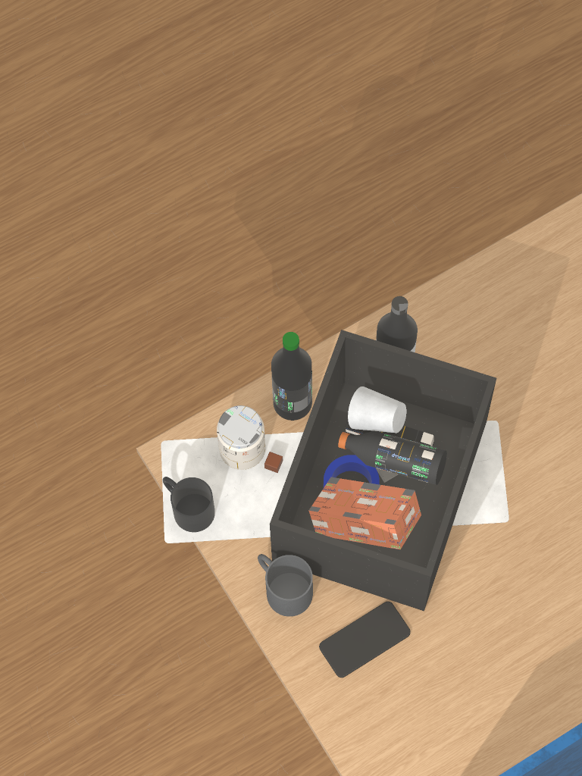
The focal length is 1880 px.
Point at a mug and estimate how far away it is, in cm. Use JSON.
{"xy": [288, 584], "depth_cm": 352.2}
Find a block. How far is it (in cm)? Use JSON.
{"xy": [273, 462], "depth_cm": 359.0}
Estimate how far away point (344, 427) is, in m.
3.642
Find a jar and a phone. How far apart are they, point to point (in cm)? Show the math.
Jar: pixel (241, 437), depth ≈ 350.7 cm
Phone: pixel (364, 639), depth ≈ 347.5 cm
Gap in the image plane ≈ 43.6 cm
Depth gap = 350.7 − 347.5 = 3.2 cm
Total distance = √(gap in the image plane² + depth gap²) = √(43.6² + 3.2²) = 43.7 cm
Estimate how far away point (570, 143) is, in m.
4.707
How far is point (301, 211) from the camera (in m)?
4.642
